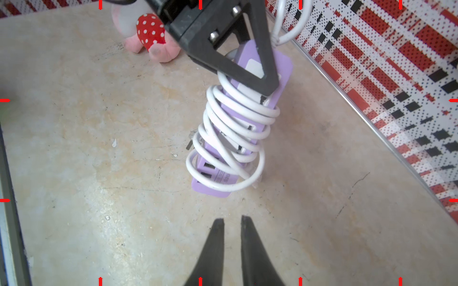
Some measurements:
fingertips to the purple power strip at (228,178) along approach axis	0.080 m.
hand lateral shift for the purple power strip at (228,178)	0.004 m to the left.
